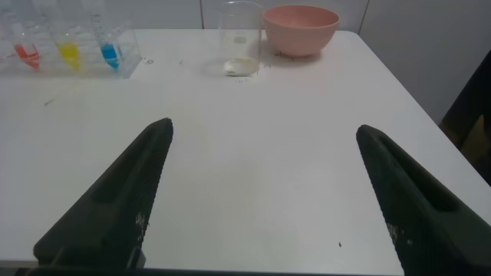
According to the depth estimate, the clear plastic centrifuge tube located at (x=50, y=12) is 39 centimetres from the camera.
